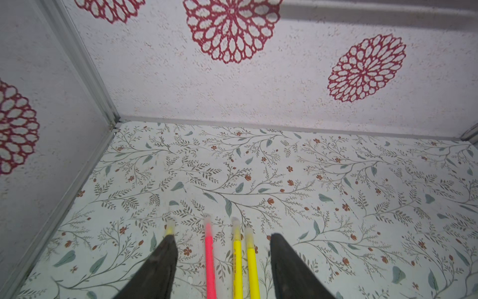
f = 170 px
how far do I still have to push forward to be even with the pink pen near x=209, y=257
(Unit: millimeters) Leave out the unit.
127
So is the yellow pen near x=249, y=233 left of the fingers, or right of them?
right
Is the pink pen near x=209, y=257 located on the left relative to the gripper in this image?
yes
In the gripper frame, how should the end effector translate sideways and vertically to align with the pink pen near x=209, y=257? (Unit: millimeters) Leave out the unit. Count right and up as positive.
[-25, -213]
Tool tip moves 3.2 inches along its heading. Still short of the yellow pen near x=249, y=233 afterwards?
yes
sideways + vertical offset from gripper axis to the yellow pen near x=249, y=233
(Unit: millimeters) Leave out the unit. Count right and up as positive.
[54, -211]
